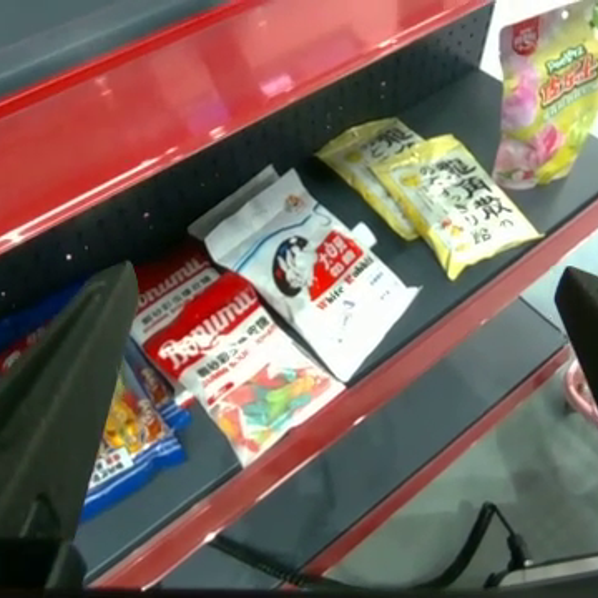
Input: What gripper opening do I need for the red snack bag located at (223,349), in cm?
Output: About 10.6 centimetres, judging by the image.
